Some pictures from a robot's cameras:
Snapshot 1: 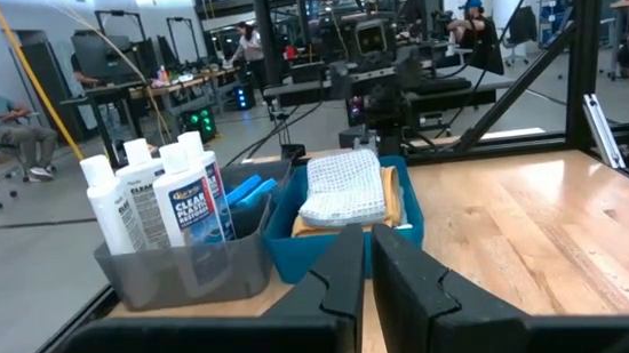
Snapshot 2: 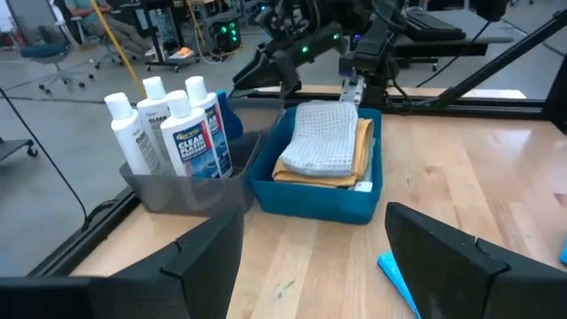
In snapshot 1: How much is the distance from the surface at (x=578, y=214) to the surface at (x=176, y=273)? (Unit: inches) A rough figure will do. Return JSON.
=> {"result_in": 20}
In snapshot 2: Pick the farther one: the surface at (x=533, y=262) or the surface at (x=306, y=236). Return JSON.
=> {"result": "surface at (x=306, y=236)"}
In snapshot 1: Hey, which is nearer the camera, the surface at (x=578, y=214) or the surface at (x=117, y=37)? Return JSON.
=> {"result": "surface at (x=578, y=214)"}
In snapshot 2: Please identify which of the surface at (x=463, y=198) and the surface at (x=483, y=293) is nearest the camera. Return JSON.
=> {"result": "surface at (x=483, y=293)"}
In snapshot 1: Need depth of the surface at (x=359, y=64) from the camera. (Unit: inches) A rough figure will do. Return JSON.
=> {"result_in": 23}
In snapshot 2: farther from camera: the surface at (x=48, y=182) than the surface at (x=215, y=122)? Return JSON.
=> {"result": true}
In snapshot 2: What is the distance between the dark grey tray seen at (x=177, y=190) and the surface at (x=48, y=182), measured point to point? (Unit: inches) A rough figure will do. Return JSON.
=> {"result_in": 91}
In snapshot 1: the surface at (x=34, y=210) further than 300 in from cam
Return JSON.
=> {"result": false}
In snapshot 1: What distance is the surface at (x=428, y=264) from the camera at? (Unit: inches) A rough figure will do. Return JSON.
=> {"result_in": 3}
